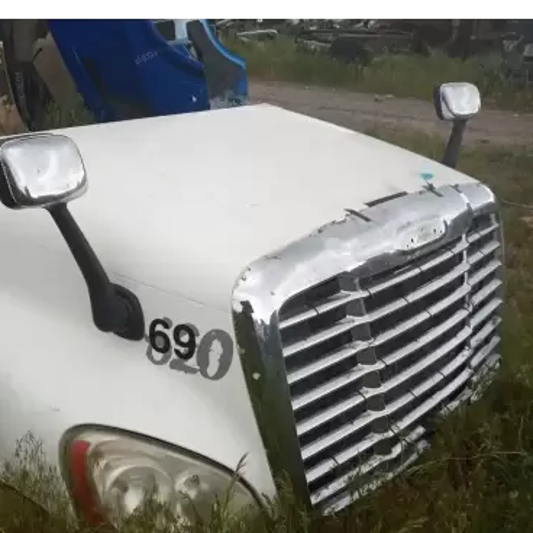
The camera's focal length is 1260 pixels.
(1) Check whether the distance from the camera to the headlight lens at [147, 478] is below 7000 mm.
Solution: yes
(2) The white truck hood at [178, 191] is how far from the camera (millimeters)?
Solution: 4260 mm
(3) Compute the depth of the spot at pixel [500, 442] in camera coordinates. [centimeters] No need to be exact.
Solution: 440 cm
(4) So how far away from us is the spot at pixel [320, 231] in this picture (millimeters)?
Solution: 3955 mm
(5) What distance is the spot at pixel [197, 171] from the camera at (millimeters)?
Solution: 4429 mm
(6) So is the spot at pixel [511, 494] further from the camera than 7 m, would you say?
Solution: no
